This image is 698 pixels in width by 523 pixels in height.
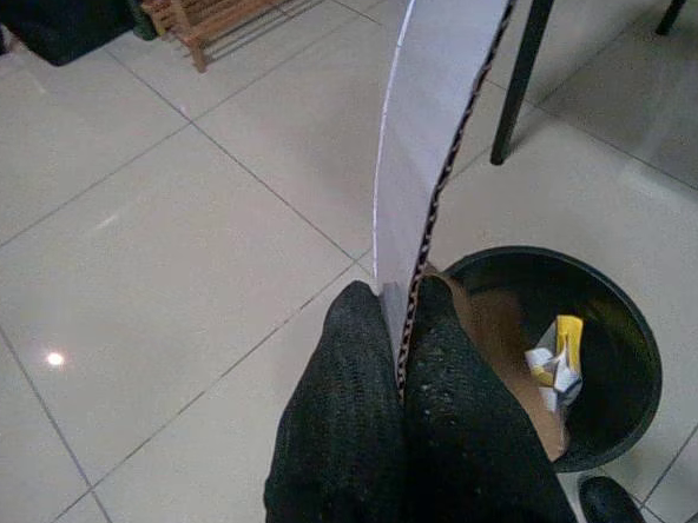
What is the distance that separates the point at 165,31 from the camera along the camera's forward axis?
44.59 inches

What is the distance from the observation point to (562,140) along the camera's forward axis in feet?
3.091

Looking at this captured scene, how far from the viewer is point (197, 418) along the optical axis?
70.5 centimetres

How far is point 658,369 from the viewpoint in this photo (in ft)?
1.490

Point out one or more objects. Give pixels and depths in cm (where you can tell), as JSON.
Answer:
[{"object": "bin", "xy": [553, 259], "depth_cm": 55.4}, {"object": "cardboard", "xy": [436, 127]}]

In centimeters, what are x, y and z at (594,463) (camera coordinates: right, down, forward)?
(22.0, 18.1, 42.1)

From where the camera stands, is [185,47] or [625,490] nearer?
[625,490]

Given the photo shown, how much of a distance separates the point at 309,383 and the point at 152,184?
94.4cm

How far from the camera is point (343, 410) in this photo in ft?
0.196

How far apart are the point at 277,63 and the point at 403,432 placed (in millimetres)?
1120

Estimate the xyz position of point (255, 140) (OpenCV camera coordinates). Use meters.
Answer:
(-0.189, -0.242, 0.959)

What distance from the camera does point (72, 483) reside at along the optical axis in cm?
66.2

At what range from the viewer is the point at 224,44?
110.2 cm

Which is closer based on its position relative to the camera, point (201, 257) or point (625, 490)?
point (625, 490)

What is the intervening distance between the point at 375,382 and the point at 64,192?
1.026m

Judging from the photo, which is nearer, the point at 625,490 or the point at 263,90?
the point at 625,490

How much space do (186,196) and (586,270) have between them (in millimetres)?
696

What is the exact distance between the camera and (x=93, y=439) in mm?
692
